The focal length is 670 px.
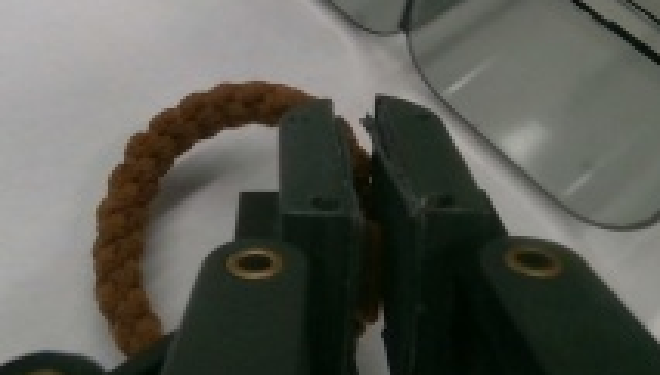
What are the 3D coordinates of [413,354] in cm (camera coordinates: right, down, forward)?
(0.9, 1.9, 7.9)

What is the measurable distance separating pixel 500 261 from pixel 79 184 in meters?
0.087

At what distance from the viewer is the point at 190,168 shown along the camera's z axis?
0.127 metres

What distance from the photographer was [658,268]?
133mm

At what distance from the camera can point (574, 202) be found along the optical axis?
13.7cm

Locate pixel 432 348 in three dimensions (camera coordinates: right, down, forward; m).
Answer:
(0.011, 0.018, 0.079)

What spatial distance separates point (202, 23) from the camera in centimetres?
15.1

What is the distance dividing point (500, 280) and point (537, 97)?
0.088 m

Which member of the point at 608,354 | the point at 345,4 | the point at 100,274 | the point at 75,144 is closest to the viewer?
the point at 608,354

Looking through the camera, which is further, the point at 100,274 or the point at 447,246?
the point at 100,274

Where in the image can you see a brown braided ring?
(162,172)

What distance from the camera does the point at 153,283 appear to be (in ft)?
0.357

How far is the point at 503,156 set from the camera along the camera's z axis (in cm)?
14.1

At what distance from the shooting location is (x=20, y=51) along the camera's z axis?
0.463ft

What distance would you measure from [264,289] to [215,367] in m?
0.011

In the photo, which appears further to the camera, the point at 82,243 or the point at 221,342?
the point at 82,243

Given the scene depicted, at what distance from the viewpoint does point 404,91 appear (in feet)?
0.484

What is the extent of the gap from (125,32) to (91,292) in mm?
62
